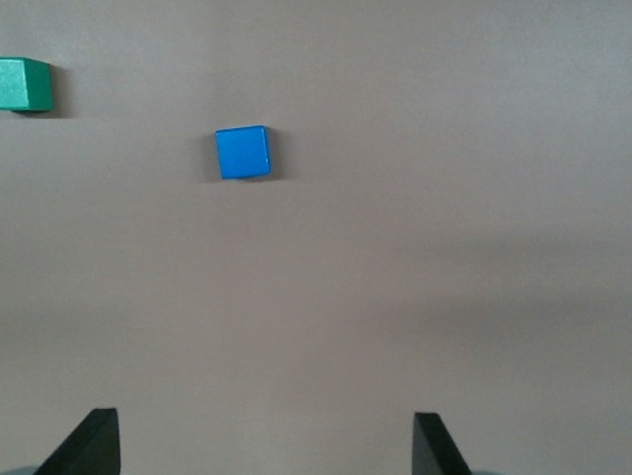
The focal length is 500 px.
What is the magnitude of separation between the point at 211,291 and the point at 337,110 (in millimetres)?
252

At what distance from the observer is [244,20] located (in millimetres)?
525

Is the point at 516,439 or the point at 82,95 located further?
the point at 516,439

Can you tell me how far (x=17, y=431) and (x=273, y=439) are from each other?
1.050 ft

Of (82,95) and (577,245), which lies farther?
(577,245)

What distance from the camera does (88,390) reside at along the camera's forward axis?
60.2cm

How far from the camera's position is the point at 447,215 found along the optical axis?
576 millimetres

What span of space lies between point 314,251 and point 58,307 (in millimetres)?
309

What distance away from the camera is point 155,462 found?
0.626m

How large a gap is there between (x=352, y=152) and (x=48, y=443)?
51.9 centimetres

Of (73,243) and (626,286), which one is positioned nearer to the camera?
(73,243)

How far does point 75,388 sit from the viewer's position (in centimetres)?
60.1

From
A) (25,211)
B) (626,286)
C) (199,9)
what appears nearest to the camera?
(199,9)

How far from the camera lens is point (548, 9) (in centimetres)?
53.5

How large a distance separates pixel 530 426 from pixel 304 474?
0.295m

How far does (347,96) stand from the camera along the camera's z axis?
54.5 cm

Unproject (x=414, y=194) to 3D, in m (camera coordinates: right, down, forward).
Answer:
(0.111, -0.048, 0.570)

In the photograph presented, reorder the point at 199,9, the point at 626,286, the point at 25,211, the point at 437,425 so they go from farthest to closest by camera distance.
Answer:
the point at 626,286 > the point at 25,211 > the point at 199,9 > the point at 437,425

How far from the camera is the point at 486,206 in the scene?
57.5 cm

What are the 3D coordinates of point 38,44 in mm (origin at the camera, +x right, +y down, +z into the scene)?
(-295, -204, 521)

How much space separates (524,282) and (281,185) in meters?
0.308

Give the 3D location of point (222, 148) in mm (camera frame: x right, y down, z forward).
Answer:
(-94, -90, 505)

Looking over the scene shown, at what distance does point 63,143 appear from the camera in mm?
543
